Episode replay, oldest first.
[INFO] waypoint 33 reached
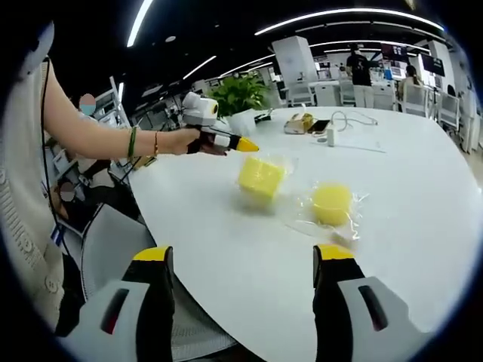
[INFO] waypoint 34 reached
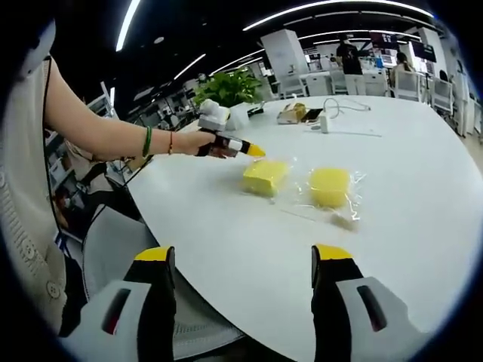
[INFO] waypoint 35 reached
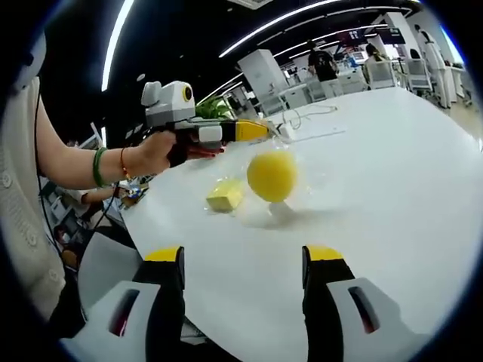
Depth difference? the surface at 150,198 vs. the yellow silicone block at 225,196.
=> The surface at 150,198 sits 0.582 metres further back.
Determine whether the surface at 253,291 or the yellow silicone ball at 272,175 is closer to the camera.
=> The surface at 253,291, it seems.
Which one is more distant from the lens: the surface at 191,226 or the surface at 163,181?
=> the surface at 163,181
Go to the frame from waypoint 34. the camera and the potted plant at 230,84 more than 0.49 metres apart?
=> yep
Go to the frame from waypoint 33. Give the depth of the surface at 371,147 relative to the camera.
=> 0.386 metres.
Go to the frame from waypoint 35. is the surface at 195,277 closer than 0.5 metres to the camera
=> yep
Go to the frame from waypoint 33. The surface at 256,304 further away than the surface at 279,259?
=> nope
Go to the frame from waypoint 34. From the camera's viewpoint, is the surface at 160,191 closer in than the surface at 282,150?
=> nope
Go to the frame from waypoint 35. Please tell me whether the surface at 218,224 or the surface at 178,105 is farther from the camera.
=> the surface at 218,224
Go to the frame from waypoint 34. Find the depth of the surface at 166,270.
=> The surface at 166,270 sits about 0.074 metres away.
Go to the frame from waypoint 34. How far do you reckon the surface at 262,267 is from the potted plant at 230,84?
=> Just about 0.780 metres.
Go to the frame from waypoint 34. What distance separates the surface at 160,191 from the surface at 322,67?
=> Straight line: 5.907 metres.
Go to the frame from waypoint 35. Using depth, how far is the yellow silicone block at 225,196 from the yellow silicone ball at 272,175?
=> Best guess: 0.154 metres.
